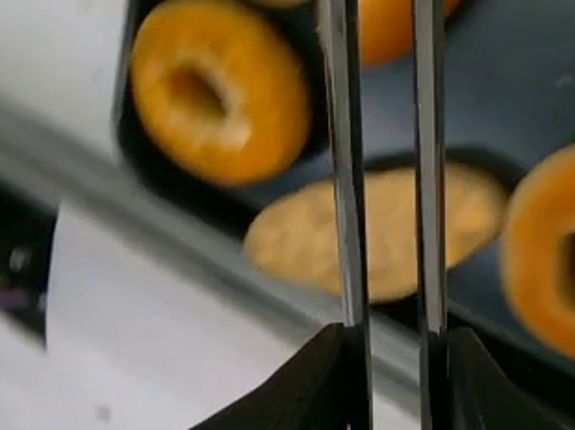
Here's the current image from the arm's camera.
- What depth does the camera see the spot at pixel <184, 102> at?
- ~380 millimeters
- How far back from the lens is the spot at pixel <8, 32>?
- ~481 millimeters
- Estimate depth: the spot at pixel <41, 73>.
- ~477 millimeters
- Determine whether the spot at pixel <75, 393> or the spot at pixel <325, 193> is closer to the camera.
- the spot at pixel <325, 193>
